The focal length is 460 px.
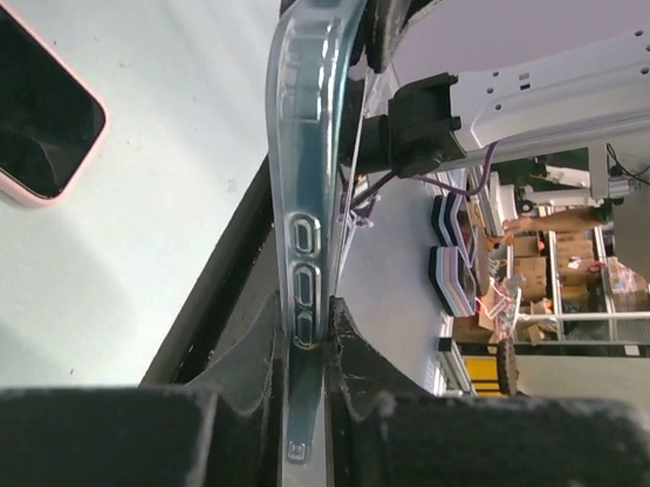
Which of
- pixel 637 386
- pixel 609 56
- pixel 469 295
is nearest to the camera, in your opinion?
pixel 609 56

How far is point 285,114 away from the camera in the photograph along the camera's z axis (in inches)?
2.96

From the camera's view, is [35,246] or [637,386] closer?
[35,246]

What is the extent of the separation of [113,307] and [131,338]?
2.4 cm

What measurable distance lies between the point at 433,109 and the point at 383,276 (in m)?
0.262

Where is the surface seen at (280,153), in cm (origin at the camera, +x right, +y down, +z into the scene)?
(-0.8, -1.5, 7.9)

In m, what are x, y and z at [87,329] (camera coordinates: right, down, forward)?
(-0.132, 0.048, 0.248)

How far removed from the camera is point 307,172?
0.081 metres

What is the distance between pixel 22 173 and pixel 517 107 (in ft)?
1.249

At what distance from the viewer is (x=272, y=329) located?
11.1 centimetres

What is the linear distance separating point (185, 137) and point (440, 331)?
674mm

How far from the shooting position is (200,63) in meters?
0.355

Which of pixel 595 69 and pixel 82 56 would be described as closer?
pixel 82 56

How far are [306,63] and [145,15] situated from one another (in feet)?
0.967

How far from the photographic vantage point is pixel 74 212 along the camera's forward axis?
9.78 inches

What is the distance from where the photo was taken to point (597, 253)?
3978 millimetres

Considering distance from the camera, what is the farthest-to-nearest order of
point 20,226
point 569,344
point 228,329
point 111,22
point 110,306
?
point 569,344 → point 228,329 → point 111,22 → point 110,306 → point 20,226

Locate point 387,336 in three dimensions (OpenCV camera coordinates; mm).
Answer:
(85, 128, 627)

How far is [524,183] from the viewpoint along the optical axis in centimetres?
141.2

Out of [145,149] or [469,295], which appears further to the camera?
[469,295]

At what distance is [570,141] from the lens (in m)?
0.730

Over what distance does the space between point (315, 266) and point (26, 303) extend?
0.194 metres

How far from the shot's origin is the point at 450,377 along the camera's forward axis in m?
0.868
